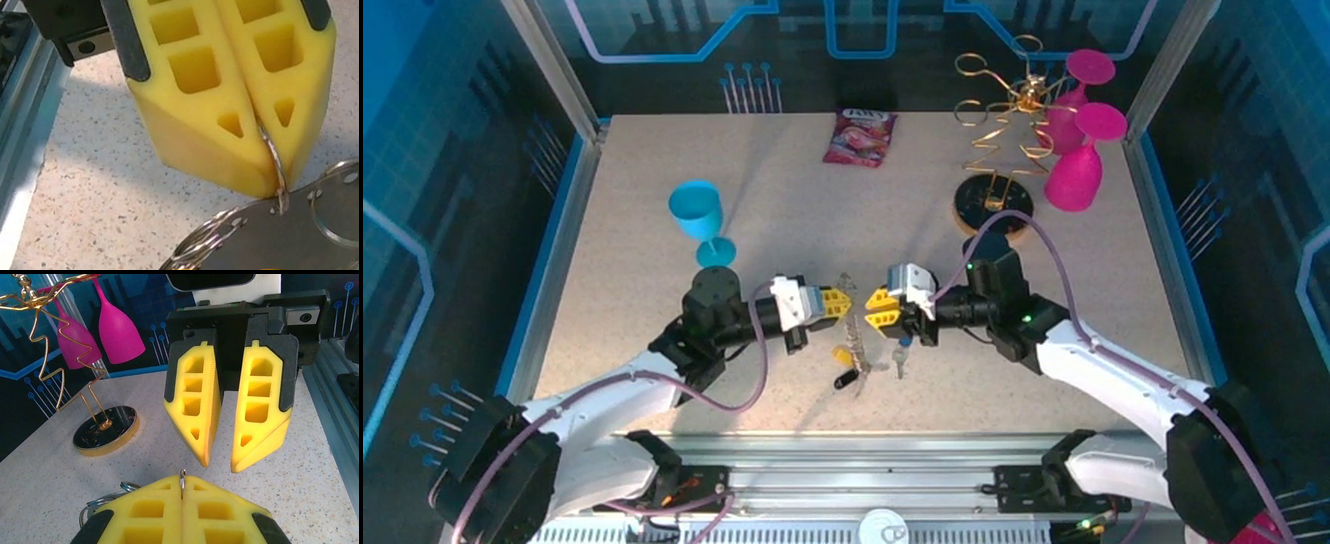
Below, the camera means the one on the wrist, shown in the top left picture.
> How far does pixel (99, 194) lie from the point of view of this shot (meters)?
Somewhere near 0.348 m.
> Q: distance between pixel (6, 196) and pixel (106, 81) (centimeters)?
About 15.0 cm, straight-line.
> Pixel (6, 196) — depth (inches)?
About 13.8 in from the camera.
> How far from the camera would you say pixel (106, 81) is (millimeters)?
446 mm.
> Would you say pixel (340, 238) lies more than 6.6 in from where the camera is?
no
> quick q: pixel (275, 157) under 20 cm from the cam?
yes
